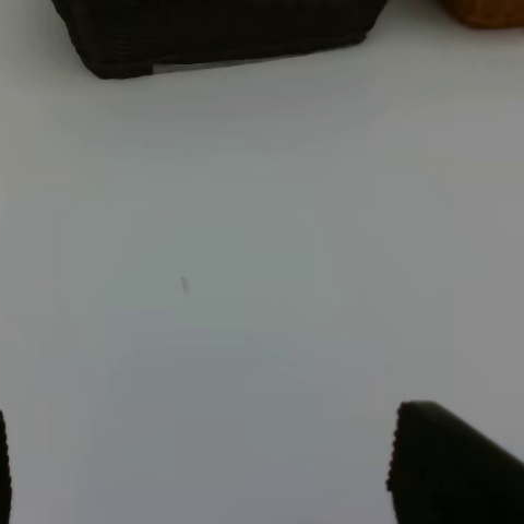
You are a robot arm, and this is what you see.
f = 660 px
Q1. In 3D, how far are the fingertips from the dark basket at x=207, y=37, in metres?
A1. 0.435m

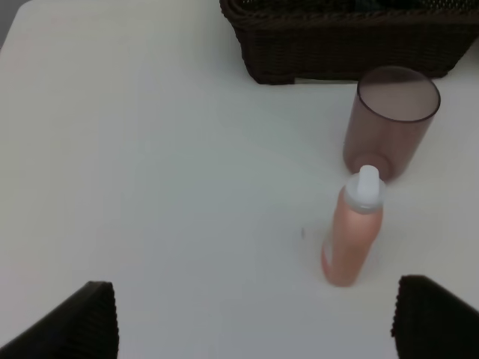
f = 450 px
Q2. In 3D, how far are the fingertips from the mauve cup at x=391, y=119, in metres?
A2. 0.289m

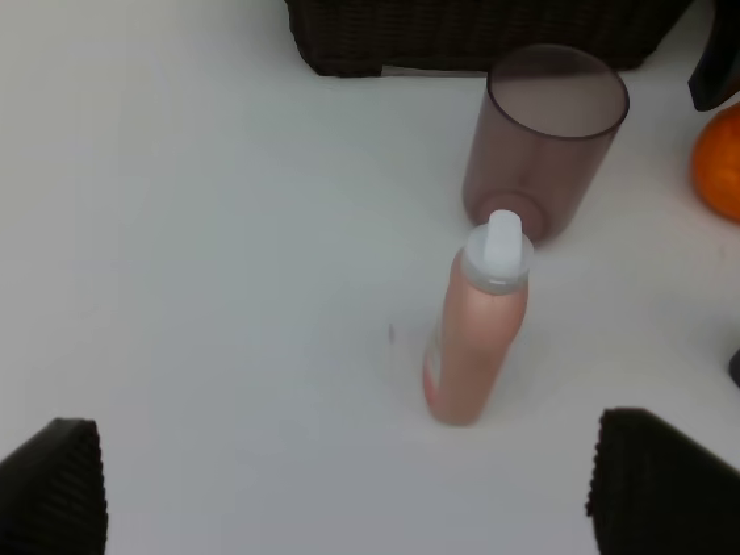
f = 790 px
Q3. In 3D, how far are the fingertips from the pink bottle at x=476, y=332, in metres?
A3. 0.219m

